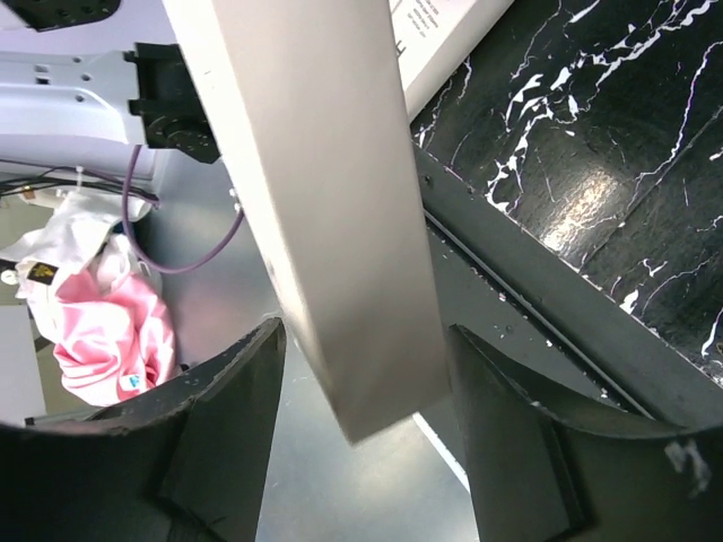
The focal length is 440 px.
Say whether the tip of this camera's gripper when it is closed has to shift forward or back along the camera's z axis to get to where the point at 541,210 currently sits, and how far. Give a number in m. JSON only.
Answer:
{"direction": "forward", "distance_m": 0.136}

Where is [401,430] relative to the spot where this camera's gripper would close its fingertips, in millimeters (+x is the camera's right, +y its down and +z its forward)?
(31, 109, 217)

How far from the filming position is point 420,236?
0.348 ft

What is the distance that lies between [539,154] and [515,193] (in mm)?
29

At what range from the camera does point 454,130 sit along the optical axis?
330 millimetres

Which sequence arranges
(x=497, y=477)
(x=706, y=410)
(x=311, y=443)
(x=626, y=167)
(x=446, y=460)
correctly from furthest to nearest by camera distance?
(x=311, y=443), (x=446, y=460), (x=626, y=167), (x=706, y=410), (x=497, y=477)

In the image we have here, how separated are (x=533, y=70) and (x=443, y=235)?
0.127 m

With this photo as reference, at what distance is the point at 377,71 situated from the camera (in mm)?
87

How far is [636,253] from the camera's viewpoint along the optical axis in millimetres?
247

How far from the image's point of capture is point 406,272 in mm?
108

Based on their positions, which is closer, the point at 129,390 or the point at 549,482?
the point at 549,482

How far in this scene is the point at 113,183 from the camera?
72.3 centimetres

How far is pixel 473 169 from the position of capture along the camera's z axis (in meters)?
0.320

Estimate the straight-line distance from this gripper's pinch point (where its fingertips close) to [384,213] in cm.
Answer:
6.0

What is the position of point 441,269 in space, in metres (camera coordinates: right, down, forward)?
(0.057, -0.005, 0.339)

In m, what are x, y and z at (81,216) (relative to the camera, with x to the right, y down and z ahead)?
(-0.454, -0.095, 0.700)

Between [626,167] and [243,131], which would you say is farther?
[626,167]

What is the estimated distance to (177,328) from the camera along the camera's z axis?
68.6 centimetres

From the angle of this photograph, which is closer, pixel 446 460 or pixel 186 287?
pixel 446 460

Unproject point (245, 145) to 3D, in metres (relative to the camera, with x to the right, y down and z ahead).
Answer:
(-0.023, -0.025, 0.083)

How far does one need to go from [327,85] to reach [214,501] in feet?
0.275

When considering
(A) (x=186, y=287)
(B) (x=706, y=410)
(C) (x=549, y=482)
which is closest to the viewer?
(C) (x=549, y=482)

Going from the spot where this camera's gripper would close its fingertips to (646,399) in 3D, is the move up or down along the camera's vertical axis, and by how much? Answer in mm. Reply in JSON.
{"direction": "down", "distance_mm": 50}

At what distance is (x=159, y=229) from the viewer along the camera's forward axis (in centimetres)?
72.9

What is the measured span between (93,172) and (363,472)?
0.624 meters

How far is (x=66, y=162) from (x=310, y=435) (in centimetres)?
55.7

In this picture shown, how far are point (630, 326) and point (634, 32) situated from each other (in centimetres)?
16.6
